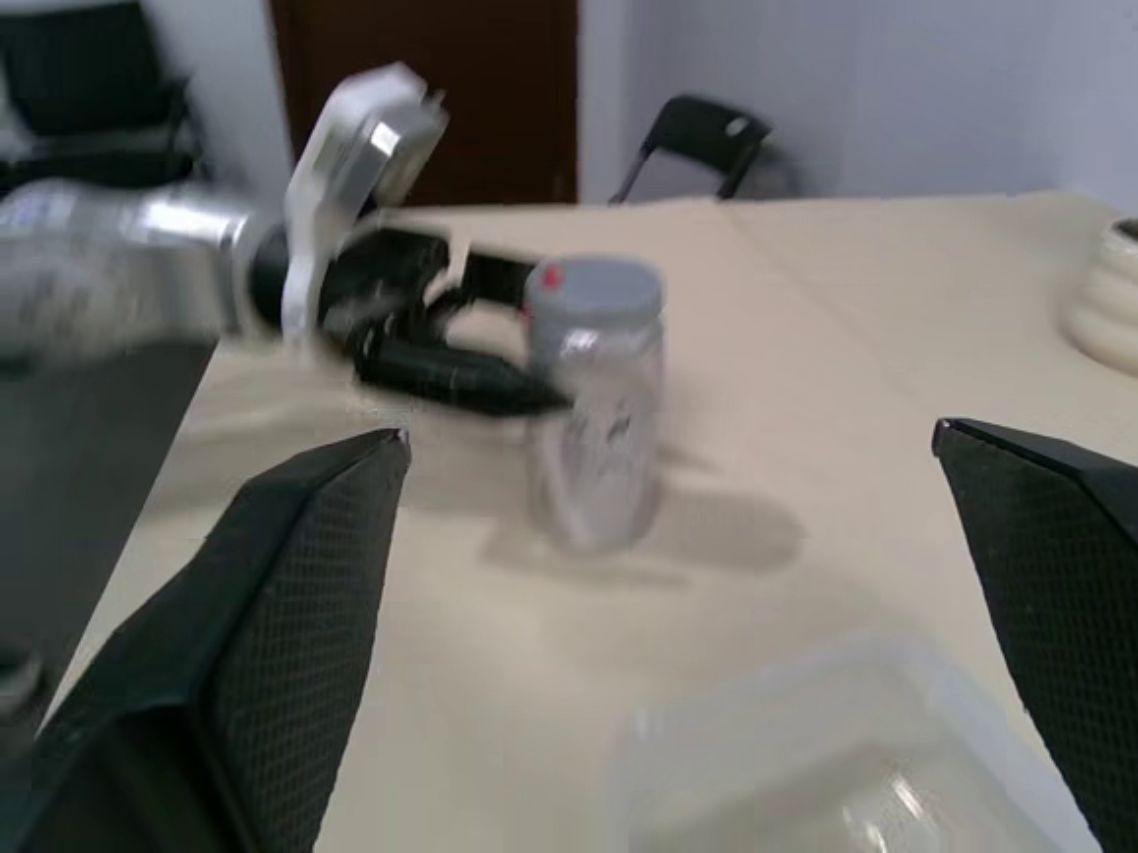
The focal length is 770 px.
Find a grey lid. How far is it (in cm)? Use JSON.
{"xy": [582, 291], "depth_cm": 27.3}
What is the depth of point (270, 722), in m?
0.06
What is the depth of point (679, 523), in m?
0.32
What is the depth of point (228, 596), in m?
0.06
